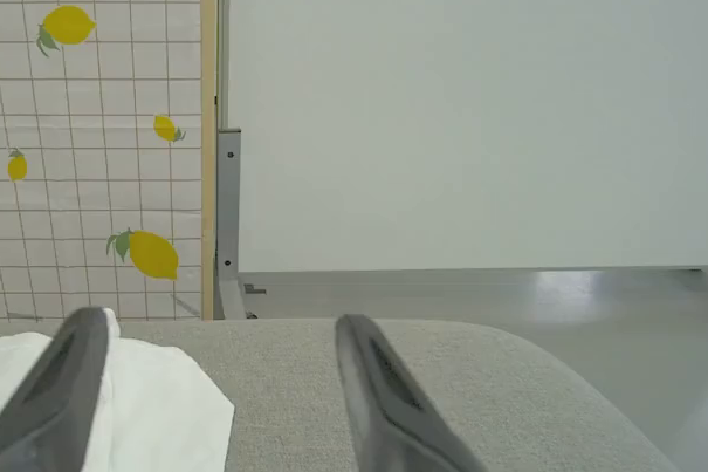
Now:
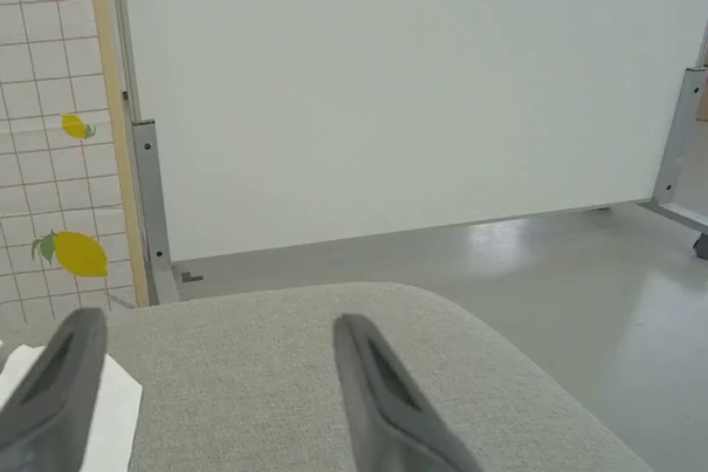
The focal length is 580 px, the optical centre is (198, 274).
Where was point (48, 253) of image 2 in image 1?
[122, 250]
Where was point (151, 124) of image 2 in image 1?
[237, 133]
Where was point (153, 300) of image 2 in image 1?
[218, 309]
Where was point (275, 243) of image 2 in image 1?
[346, 265]
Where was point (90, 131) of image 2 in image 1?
[180, 135]
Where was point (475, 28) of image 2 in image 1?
[585, 69]
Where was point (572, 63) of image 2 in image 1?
[685, 115]
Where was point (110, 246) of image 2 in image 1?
[183, 250]
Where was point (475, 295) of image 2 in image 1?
[551, 345]
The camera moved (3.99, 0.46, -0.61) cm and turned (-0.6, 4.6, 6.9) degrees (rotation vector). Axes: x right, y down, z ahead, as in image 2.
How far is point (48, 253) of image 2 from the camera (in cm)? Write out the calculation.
Match in image 1: (122, 250)
Lens distortion: small
Corrected for the turn = (122, 250) rotated by (0.6, -4.6, -6.9) degrees = (71, 256)
Disparity in x = 71 - 48 = 23 px
Pixels from centre = 71 - 198 = -127 px
Depth = (focal length · move right - pixels from centre · move ahead) / disparity = (580 · 3.99 - (-127) · (-0.61)) / 23 = (2314.2 - 77.47) / 23 = 2236.73 / 23 = 97.2 cm
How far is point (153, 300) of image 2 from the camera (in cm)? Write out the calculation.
Match in image 1: (218, 309)
Lens distortion: small
Corrected for the turn = (218, 309) rotated by (0.6, -4.6, -6.9) degrees = (175, 303)
Disparity in x = 175 - 153 = 22 px
Pixels from centre = 175 - 198 = -23 px
Depth = (focal length · move right - pixels from centre · move ahead) / disparity = (580 · 3.99 - (-23) · (-0.61)) / 22 = (2314.2 - 14.03) / 22 = 2300.17 / 22 = 104.6 cm
